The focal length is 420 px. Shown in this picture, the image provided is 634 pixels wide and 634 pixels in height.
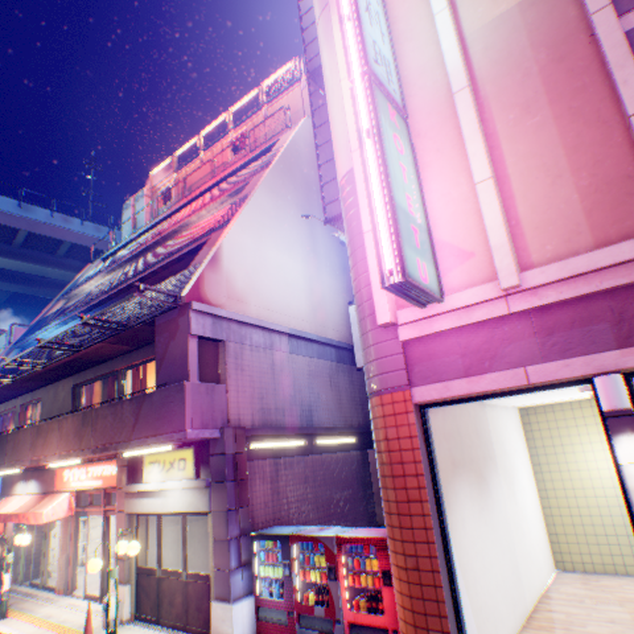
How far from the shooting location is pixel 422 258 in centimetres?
635

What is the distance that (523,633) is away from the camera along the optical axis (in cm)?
792

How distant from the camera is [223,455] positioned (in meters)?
9.32

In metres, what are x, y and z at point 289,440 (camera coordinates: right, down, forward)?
(-0.74, 3.36, 11.30)

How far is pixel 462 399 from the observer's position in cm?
672

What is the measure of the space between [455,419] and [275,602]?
17.2ft

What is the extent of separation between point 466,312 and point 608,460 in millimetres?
8100

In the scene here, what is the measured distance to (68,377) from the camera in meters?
15.4

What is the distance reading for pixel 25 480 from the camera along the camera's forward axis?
1548 cm

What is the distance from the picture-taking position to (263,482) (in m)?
10.1

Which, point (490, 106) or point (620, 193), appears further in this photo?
point (490, 106)

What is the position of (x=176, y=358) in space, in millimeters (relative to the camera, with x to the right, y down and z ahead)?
(-3287, 985, 9721)

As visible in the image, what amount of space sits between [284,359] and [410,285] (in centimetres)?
688

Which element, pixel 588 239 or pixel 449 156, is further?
pixel 449 156

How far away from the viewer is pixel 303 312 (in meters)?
13.5

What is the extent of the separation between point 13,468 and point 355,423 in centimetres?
1235

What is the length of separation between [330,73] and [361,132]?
4.15m

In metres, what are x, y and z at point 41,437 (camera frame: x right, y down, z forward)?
(-8.67, 3.82, 12.89)

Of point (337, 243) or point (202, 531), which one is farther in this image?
point (337, 243)

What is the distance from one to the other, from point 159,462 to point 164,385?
236 cm

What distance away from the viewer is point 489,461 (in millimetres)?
9479

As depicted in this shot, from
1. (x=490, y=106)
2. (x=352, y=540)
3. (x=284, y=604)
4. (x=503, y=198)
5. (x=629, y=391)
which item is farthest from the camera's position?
(x=284, y=604)

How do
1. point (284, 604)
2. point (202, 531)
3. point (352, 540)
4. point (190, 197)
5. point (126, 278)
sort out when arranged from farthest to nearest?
point (190, 197) > point (126, 278) > point (202, 531) > point (284, 604) > point (352, 540)
